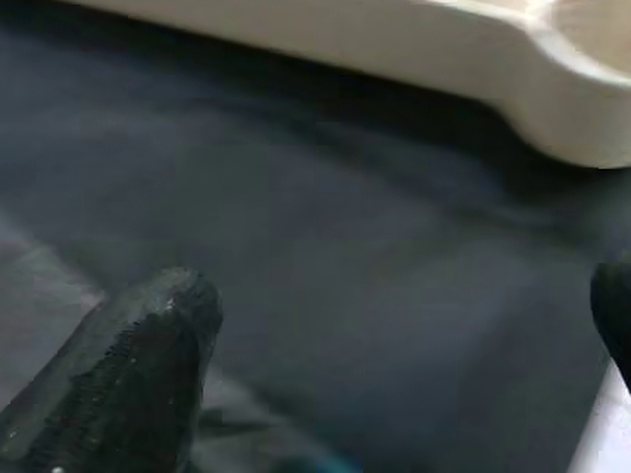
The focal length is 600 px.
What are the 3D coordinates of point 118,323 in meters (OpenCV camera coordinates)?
(-0.024, 0.011, 0.076)

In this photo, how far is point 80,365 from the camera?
0.069 metres

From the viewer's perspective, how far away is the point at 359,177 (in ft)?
0.534

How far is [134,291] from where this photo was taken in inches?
3.38

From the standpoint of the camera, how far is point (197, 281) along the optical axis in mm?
97

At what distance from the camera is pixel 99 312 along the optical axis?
0.080m

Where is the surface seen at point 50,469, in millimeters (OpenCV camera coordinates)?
(-25, 22, 60)

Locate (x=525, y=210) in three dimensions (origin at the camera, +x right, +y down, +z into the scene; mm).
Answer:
(56, -7, 154)

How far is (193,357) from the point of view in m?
0.089

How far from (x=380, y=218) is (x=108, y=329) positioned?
0.091 m

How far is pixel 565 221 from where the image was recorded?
153 millimetres

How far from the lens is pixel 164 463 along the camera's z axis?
0.251 ft

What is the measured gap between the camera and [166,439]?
78mm
